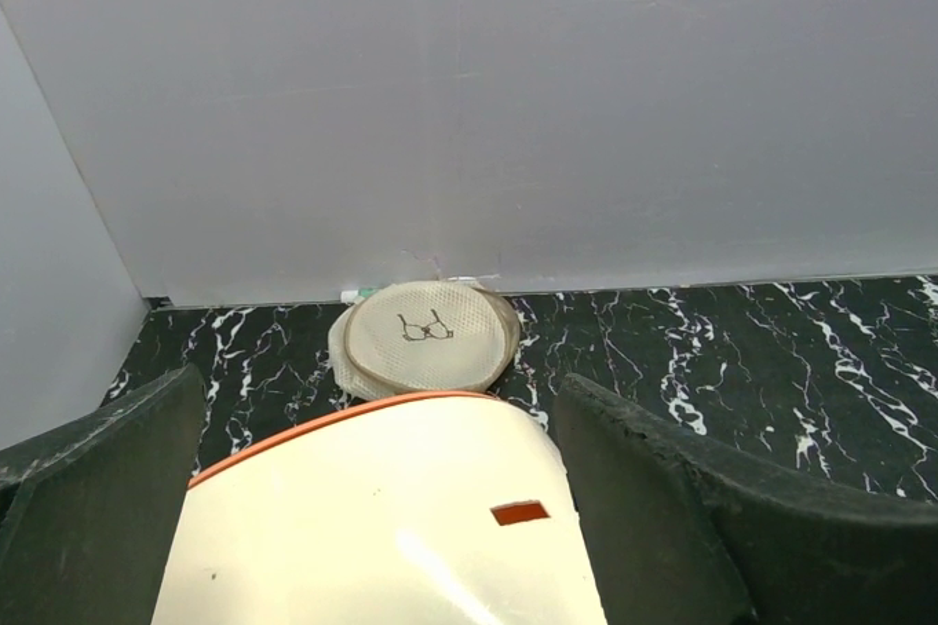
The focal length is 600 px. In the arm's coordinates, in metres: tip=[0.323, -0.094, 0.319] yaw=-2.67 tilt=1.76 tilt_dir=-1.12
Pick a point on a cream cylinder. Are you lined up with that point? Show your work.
Cream cylinder: at (390, 530)
Spot straight below the gripper: (400, 527)
Error right in the image ≈ -0.004 m
Error up in the image ≈ 0.000 m
Image right, in the arm's axes = (cos(yaw), sin(yaw)) = (cos(-2.67), sin(-2.67)) = (-0.891, -0.454)
Image up, in the arm's axes = (-sin(yaw), cos(yaw)) = (0.454, -0.891)
Move = error right × image right + error up × image up = -0.004 × (-0.891, -0.454) + 0.000 × (0.454, -0.891) = (0.004, 0.002) m
New position = tip + move = (0.323, -0.094) + (0.004, 0.002) = (0.327, -0.092) m
Length of the move = √(0.004² + 0.002²) = 0.004 m
Lined up (within 0.02 m)? 0.004 < 0.02, so yes
